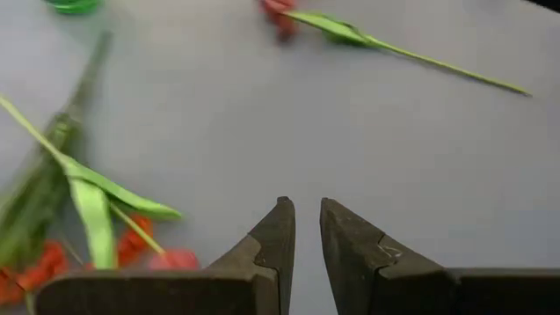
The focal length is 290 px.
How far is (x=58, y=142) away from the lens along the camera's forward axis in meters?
0.23

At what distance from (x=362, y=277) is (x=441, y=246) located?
19.7cm

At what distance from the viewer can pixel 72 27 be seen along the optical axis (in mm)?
324

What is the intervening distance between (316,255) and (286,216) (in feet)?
0.46

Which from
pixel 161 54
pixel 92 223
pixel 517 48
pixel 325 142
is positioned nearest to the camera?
pixel 92 223

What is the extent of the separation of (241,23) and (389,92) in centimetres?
19.3

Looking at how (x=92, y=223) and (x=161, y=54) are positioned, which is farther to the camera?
(x=161, y=54)

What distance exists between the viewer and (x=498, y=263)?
21.9 cm

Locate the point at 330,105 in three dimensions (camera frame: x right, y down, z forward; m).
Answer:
(0.052, -0.053, 0.288)

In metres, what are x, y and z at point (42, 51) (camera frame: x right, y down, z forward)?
(-0.252, -0.112, 0.302)

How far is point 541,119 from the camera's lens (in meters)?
0.30

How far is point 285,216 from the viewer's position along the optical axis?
0.09 metres

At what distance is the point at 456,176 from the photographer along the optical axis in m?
0.26

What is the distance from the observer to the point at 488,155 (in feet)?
0.88

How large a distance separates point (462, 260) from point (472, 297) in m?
0.23

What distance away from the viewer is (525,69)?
33.6 cm

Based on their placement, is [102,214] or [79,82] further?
[79,82]

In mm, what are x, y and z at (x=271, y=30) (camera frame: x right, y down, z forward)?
(-10, -152, 342)

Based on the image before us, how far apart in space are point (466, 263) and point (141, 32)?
395mm

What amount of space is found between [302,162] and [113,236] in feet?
0.51

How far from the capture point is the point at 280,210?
9.3 cm

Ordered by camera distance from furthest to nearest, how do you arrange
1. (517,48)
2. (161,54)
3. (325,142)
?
(517,48), (161,54), (325,142)
